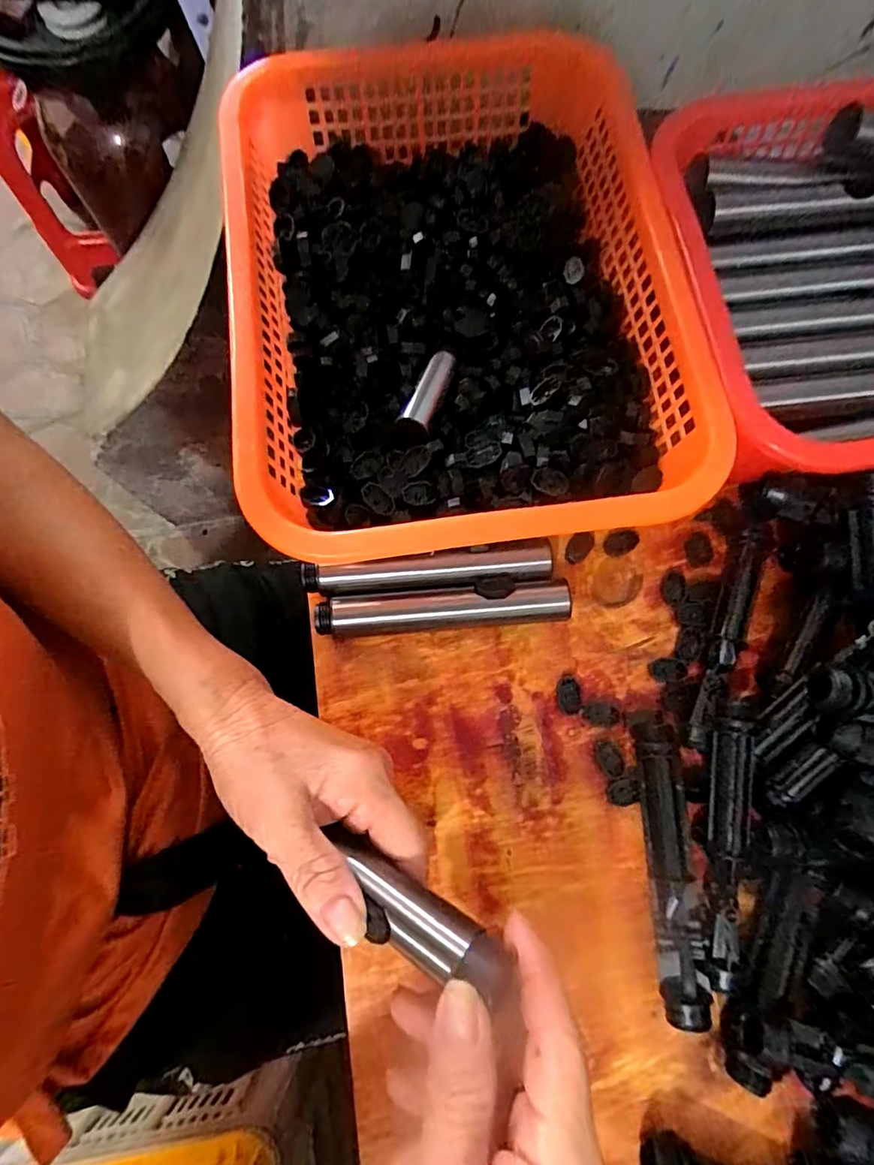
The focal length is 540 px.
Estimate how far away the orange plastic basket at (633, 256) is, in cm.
33.2
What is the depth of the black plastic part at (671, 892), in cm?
29.4
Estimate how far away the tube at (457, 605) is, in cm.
33.0
